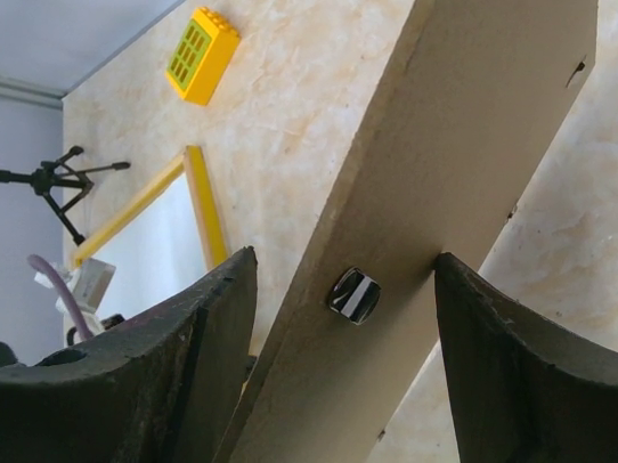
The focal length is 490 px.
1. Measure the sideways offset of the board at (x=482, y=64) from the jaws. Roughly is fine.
Looks like 35 mm to the right.
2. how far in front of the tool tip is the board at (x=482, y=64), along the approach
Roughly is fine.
That'd be 25 mm.
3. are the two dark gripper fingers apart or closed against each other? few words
Apart, not touching
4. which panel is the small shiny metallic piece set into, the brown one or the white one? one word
Brown
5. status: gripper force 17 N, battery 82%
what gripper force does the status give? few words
17 N
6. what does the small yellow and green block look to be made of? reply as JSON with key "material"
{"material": "plastic"}
